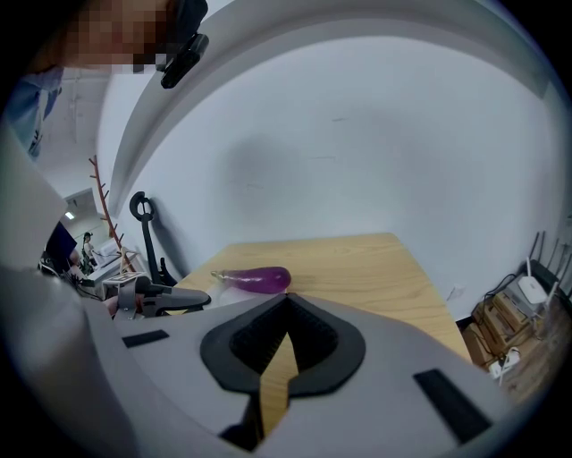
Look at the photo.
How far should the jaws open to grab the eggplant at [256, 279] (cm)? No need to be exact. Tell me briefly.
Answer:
To grasp the eggplant at [256, 279], the gripper must open about 4 centimeters.
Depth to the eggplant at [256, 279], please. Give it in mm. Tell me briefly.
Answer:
Along the camera's viewing axis, the eggplant at [256, 279] is 223 millimeters out.
